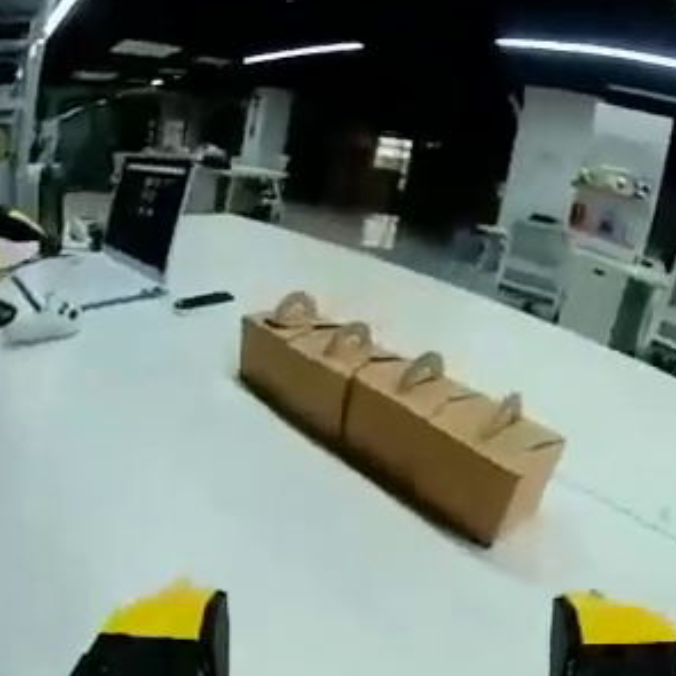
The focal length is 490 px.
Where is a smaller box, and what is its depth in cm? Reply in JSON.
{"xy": [486, 461], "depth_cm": 37.9}
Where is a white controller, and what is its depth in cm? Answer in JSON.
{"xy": [49, 324], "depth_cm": 58.0}
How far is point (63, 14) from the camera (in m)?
2.97
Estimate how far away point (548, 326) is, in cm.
108.6
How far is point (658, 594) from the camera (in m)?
0.35
